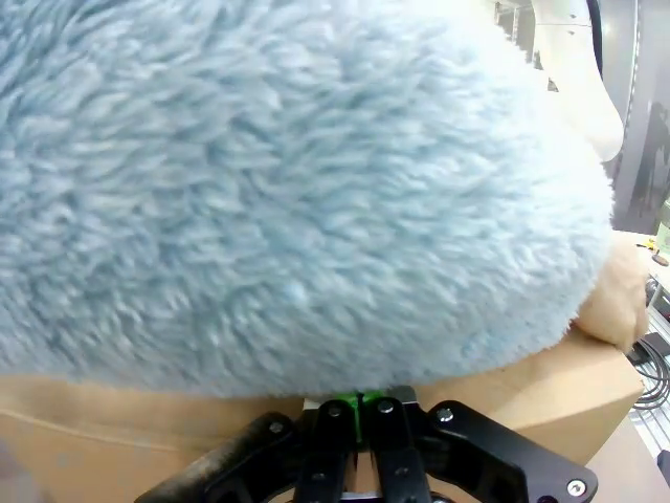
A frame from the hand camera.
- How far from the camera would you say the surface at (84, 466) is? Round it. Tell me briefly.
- The surface at (84, 466) sits 0.12 meters from the camera.
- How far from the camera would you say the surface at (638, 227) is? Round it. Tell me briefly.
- The surface at (638, 227) sits 2.04 meters from the camera.
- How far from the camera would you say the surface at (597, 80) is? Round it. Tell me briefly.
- The surface at (597, 80) sits 0.48 meters from the camera.
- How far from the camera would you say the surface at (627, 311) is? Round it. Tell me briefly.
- The surface at (627, 311) sits 0.18 meters from the camera.
